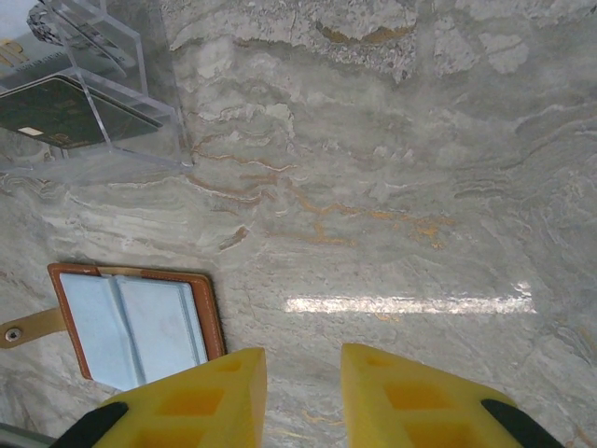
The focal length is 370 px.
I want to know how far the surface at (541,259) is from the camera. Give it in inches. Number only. 5.5
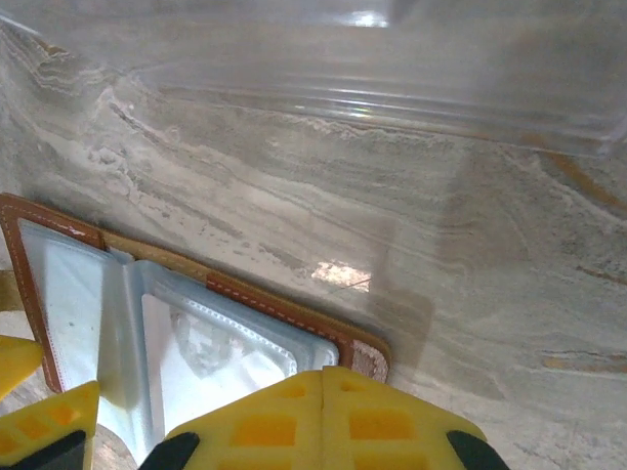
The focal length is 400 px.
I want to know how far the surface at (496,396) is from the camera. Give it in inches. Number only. 3.6
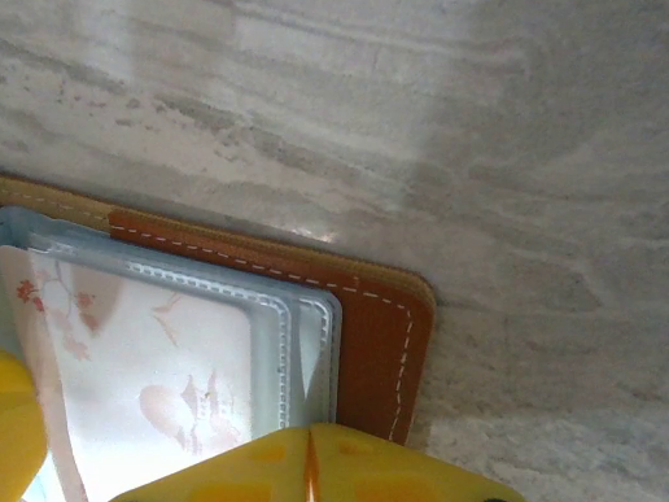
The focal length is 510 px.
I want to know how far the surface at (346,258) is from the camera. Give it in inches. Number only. 3.1
